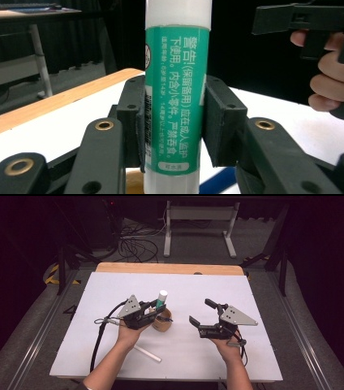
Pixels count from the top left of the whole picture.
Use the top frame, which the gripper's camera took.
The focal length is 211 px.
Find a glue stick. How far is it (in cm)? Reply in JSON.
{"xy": [174, 90], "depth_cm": 8.7}
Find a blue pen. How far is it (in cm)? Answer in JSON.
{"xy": [213, 186], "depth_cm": 12.8}
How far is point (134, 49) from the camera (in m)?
1.468
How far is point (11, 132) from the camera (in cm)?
33.6
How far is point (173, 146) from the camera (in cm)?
9.4
